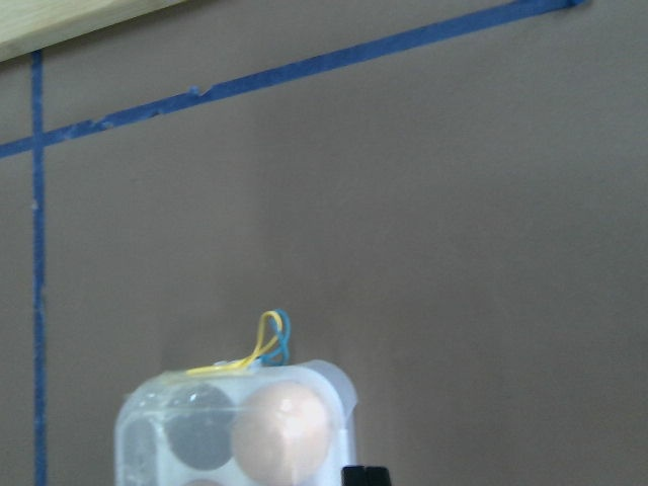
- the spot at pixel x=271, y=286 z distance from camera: 26.7 cm
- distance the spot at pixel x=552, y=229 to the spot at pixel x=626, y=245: 3.2 cm
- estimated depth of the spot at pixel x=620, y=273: 21.3 cm
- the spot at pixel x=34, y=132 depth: 34.4 cm
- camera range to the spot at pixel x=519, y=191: 22.9 cm
